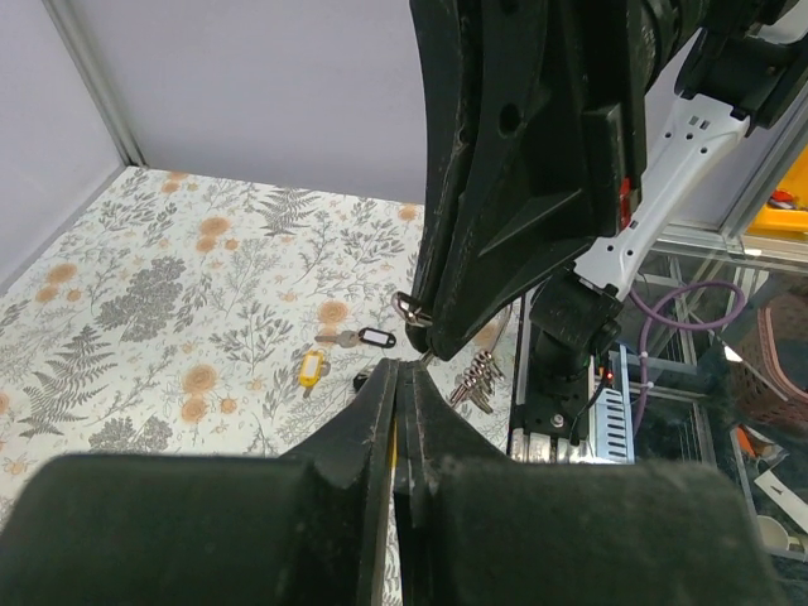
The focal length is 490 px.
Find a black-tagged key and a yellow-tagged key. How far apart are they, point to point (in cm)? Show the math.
Black-tagged key: at (383, 340), depth: about 61.7 cm
Yellow-tagged key: at (312, 360), depth: about 59.5 cm
Offset in the image plane: about 8.8 cm
Depth offset = 61.7 - 59.5 = 2.2 cm
Distance = sqrt(offset in the image plane^2 + depth offset^2) = sqrt(8.8^2 + 2.2^2) = 9.1 cm
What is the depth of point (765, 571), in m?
0.03
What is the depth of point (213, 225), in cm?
76.2
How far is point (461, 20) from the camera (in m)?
0.15
